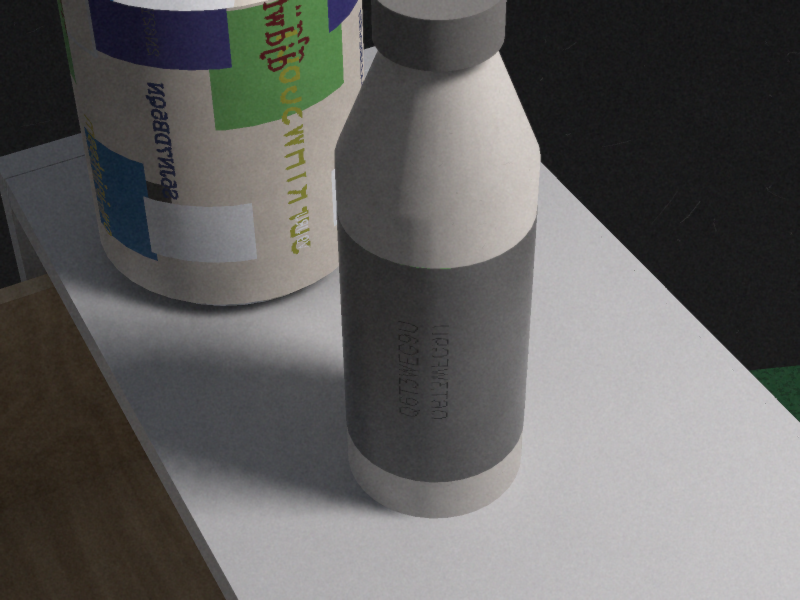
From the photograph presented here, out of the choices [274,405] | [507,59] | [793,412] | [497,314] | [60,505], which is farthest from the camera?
[507,59]

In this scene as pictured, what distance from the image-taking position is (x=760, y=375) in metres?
0.834

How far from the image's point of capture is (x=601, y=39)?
1.158m

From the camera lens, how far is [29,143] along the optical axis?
106.6 centimetres

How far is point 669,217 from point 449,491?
0.615m

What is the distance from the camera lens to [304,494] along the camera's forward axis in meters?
0.429

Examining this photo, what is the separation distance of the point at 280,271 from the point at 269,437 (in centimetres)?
5.7

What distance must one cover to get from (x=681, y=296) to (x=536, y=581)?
0.559 m

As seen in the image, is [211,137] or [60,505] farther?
[60,505]

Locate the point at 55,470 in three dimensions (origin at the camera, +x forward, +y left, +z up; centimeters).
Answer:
(61.1, 13.7, -6.8)

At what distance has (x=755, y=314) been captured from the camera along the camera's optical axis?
930mm

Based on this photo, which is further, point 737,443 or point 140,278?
point 140,278

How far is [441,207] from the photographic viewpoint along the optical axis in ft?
1.151

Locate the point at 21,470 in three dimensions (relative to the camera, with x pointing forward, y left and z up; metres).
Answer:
(0.602, 0.148, -0.067)

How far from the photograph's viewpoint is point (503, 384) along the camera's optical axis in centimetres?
39.7

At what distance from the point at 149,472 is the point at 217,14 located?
0.265 metres

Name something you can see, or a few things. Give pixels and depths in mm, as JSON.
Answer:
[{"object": "bottle", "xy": [436, 260], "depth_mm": 360}]

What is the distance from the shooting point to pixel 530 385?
18.12 inches
